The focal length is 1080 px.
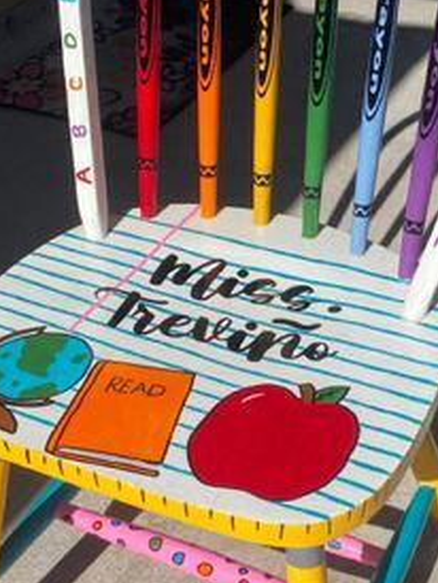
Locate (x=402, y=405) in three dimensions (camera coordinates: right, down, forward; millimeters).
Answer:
(215, 133, 1254)

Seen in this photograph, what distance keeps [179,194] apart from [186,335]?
4.54 feet

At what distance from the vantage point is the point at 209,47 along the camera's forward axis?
1.43m

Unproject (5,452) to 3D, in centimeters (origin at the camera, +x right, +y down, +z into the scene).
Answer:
(-25, 19, 125)

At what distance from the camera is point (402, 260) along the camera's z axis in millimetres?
1467

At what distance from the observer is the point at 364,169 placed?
1.42 m

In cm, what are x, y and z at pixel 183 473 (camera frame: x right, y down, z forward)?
(-4, 20, 117)

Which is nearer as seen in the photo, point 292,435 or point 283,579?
point 292,435

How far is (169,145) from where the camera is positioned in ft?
9.66

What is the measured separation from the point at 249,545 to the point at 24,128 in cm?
165

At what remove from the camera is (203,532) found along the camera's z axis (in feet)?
6.02

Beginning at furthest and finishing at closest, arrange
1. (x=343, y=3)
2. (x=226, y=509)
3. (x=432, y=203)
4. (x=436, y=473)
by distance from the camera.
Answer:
(x=343, y=3) → (x=432, y=203) → (x=436, y=473) → (x=226, y=509)

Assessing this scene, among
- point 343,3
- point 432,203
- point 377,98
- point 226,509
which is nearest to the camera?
point 226,509

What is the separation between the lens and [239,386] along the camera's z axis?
129 centimetres

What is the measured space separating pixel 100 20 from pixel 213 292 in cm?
245

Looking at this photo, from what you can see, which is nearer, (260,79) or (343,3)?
(260,79)

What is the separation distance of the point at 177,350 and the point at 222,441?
177mm

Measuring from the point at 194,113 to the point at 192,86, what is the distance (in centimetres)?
14

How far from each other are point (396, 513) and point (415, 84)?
167 cm

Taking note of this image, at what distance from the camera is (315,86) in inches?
54.7

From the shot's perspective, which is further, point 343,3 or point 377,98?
point 343,3

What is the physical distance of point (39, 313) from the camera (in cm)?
142

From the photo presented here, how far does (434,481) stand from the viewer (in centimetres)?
162
